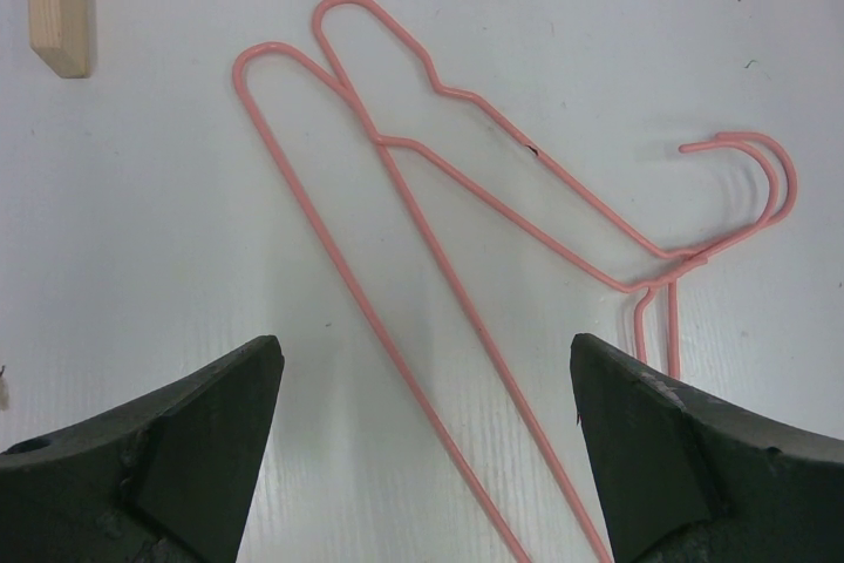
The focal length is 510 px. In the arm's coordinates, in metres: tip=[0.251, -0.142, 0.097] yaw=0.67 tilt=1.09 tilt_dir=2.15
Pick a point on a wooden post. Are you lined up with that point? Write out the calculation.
Wooden post: pixel (62, 35)
Where the gripper would land if lowered vertically: (396, 360)
Gap right in the picture ~ -0.145 m
Gap up in the picture ~ 0.135 m
Picture right, in the arm's axes = (cos(yaw), sin(yaw)) = (cos(0.67), sin(0.67)) = (0.784, 0.621)
Picture up, in the arm's axes = (-sin(yaw), cos(yaw)) = (-0.621, 0.784)
Move = gap right * picture right + gap up * picture up = -0.145 * (0.784, 0.621) + 0.135 * (-0.621, 0.784) = (-0.198, 0.016) m
Target = tip + move = (0.251, -0.142) + (-0.198, 0.016) = (0.053, -0.126) m
Length of the move = sqrt((-0.198)**2 + 0.016**2) = 0.199 m
Lined up (within 0.02 m)? 0.199 >= 0.02, so no
